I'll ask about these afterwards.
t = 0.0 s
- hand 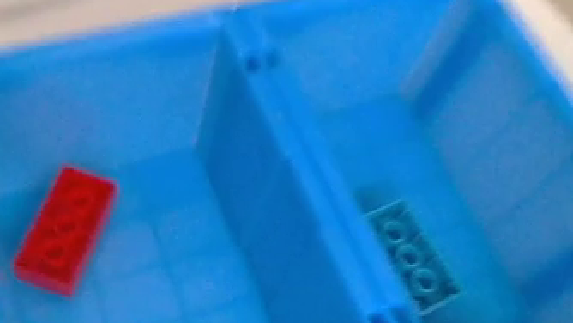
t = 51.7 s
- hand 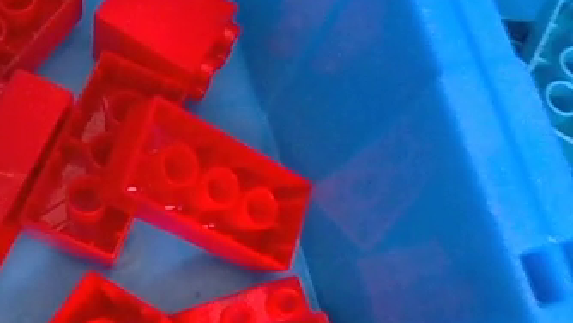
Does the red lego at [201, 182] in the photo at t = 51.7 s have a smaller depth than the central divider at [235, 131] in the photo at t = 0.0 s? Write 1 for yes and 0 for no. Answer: 1
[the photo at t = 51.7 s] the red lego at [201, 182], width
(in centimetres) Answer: 3.5 cm
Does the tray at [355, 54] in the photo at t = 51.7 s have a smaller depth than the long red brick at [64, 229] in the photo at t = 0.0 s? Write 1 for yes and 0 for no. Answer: 1
